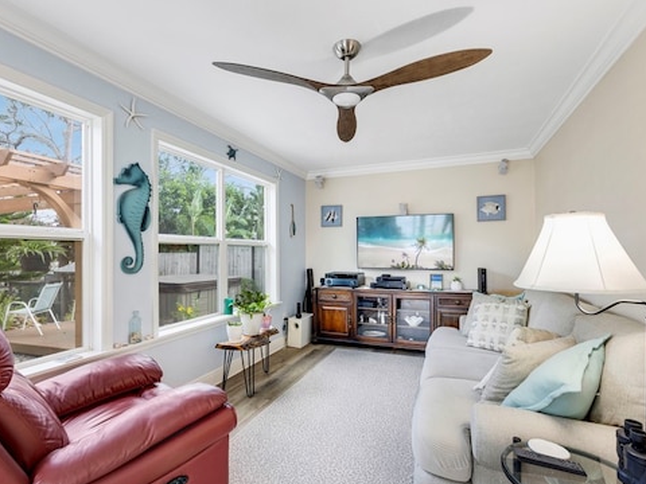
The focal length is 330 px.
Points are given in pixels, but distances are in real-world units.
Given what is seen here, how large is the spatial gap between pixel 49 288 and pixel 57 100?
1.17 m

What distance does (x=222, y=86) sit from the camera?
2.55 m

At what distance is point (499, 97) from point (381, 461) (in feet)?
9.40

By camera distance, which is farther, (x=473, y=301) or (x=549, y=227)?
(x=473, y=301)

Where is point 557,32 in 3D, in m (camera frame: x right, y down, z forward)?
(1.35, -1.20, 1.99)

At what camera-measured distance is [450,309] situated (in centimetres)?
407

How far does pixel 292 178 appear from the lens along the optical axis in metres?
4.87

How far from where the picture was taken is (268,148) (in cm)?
403

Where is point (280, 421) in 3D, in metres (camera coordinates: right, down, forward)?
(-0.33, 1.38, 2.49)

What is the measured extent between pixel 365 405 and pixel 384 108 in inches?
100

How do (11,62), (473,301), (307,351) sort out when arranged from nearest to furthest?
(11,62) → (473,301) → (307,351)

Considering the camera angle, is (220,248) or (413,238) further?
(413,238)

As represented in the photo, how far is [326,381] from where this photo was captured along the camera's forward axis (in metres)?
3.28

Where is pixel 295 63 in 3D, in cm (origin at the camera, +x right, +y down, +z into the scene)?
(-19, -118, 224)

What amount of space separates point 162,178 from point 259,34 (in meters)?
1.53

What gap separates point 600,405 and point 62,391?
2458 mm

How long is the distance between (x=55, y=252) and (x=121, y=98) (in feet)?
3.87

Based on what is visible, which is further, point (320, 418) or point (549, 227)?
point (320, 418)

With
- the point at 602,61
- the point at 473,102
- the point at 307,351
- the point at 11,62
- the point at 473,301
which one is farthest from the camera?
the point at 307,351

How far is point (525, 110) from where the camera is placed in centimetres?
306

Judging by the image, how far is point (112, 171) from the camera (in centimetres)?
233

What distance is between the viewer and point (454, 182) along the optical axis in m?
4.50

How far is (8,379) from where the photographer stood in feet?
3.43
